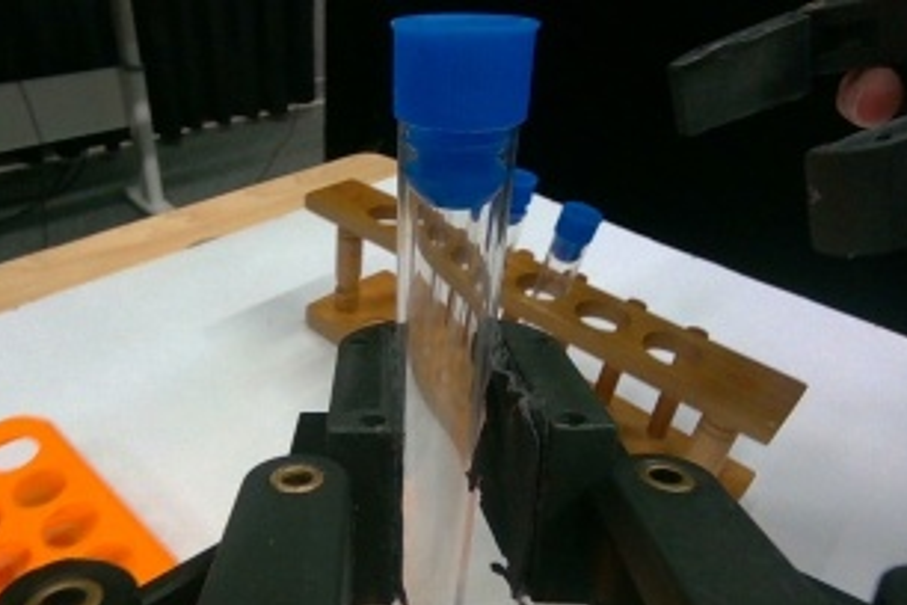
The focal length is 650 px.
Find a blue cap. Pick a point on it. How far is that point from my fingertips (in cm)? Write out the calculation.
Where the fingertips would meet: pixel (436, 399), depth ≈ 11.4 cm
Blue cap: pixel (463, 57), depth ≈ 5.7 cm
Ahead = object depth - fingertip depth = 5.7 - 11.4 = -5.7 cm
Right of the fingertips ≈ -0.2 cm
Down from the fingertips ≈ -3.4 cm
Straight-line distance = sqrt(ahead^2 + right^2 + down^2) = sqrt((-5.7)^2 + (-0.2)^2 + (-3.4)^2) = 6.6 cm
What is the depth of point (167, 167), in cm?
212.6
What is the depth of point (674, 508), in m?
0.065
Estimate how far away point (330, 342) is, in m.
0.380
